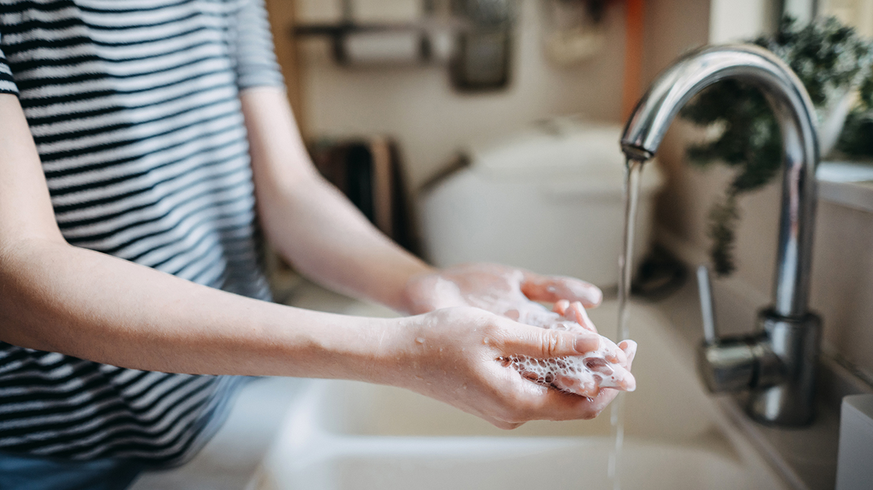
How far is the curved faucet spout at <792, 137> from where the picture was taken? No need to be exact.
around 461 millimetres

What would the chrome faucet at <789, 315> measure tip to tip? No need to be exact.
around 298 millimetres

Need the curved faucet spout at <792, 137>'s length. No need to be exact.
around 203 millimetres

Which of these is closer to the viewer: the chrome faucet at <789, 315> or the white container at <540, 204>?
the chrome faucet

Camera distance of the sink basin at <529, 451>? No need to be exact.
around 528 millimetres

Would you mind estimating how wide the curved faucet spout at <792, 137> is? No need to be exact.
around 133 millimetres

